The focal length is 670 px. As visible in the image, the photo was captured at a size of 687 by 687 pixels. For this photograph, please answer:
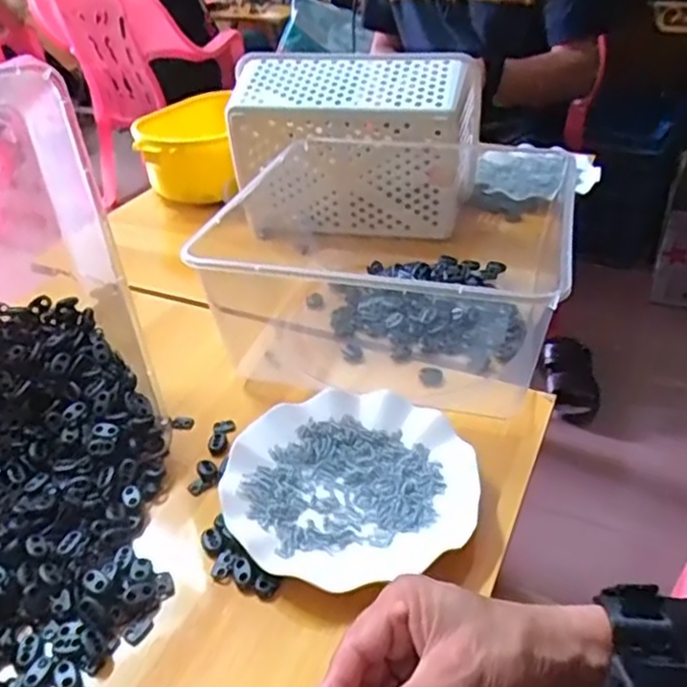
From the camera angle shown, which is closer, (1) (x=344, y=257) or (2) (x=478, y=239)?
(1) (x=344, y=257)

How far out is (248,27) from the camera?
2.360 m

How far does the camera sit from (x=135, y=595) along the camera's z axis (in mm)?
438

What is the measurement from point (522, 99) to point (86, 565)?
1198 mm

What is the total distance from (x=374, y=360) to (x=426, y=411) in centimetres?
10.9

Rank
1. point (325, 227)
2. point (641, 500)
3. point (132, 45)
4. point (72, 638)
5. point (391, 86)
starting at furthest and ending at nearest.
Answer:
point (132, 45) → point (641, 500) → point (325, 227) → point (391, 86) → point (72, 638)

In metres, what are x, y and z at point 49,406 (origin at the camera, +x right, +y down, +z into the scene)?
(-0.243, 0.052, 0.554)

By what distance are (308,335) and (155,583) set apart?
0.300 m

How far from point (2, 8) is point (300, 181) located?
196.0 centimetres

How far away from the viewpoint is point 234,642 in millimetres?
412

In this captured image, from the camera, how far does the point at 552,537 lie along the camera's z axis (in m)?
1.099

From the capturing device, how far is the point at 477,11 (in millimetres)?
1215

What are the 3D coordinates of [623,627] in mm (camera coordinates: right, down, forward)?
(145, 147, 351)

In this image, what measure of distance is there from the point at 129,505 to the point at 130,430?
2.46 inches

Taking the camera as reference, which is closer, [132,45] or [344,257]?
[344,257]

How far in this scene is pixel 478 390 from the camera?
1.962ft

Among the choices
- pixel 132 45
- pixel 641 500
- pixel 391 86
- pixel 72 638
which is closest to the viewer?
pixel 72 638

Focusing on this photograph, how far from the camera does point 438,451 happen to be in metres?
0.517

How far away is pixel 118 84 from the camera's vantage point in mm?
1914

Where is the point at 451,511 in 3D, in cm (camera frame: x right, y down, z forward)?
(7.4, 11.6, 46.6)

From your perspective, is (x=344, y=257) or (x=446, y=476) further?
(x=344, y=257)

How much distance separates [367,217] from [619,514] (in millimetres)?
678

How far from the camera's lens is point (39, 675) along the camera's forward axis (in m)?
0.400
